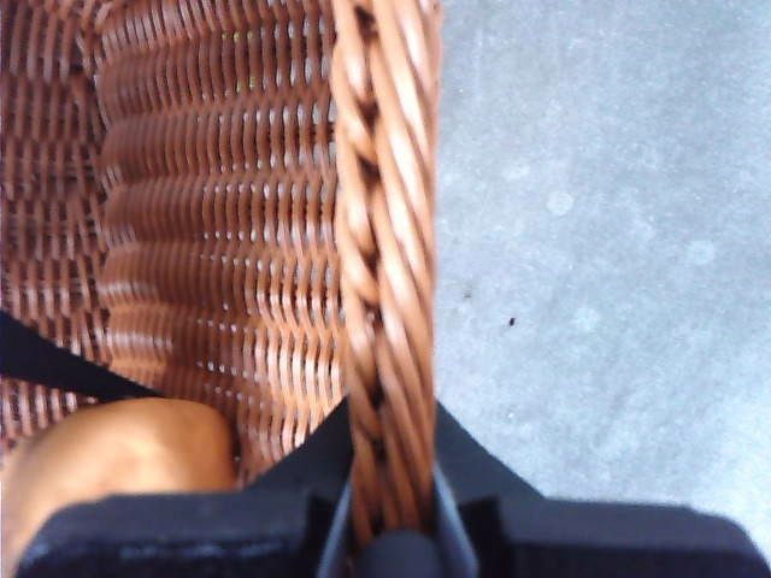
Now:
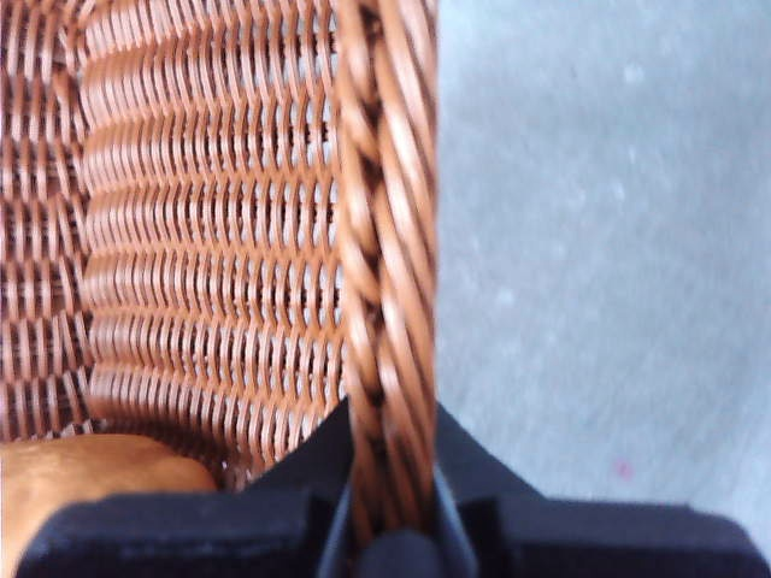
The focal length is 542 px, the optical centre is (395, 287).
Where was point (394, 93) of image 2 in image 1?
moved
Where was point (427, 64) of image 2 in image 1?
moved
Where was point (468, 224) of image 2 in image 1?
[645, 129]
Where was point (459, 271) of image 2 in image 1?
[625, 208]
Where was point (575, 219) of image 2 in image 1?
out of view
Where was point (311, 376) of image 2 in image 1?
moved
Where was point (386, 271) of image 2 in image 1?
moved
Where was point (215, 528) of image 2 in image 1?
on the gripper
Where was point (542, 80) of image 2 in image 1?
out of view
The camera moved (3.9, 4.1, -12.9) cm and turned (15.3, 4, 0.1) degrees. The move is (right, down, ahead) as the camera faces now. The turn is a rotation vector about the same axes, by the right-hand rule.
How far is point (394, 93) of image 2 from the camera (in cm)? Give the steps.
Match in image 1: it moved, so can't triangulate
Depth: about 8.0 cm
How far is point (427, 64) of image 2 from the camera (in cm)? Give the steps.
Match in image 1: it moved, so can't triangulate
Depth: about 7.9 cm
